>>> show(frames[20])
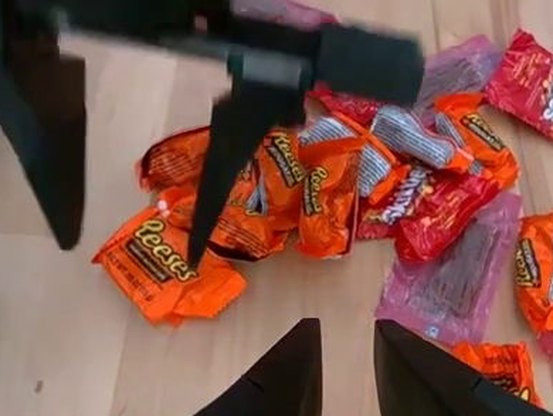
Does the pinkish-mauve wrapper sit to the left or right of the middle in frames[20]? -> right
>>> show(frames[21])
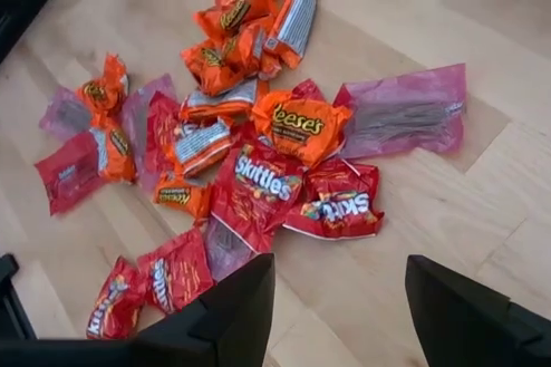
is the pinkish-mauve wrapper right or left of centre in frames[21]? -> right
